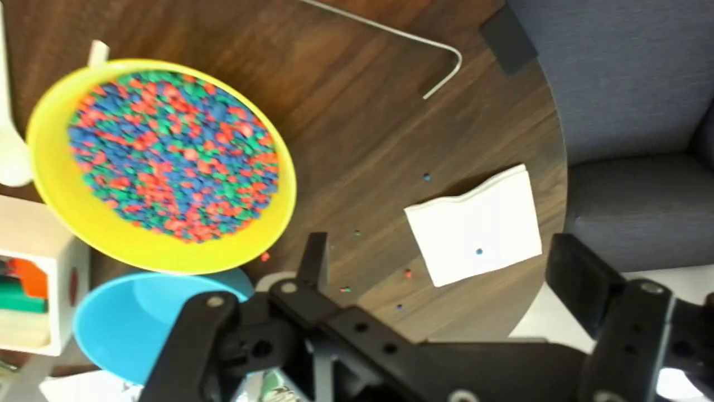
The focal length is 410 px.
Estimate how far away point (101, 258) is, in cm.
40.8
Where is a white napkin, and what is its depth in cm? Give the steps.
Location: (474, 228)
Endpoints: (420, 250), (534, 207)
Size in pixels = sqrt((534 - 420)^2 + (250 - 207)^2) = 122 px
Real size: about 12.1 cm
Depth = focal length * real size / size in pixels = 410 * 12.1 / 122 = 40.7 cm
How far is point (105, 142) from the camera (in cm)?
29.7
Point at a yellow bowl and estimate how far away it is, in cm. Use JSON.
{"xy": [154, 252], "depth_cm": 33.8}
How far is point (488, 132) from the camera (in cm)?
35.9
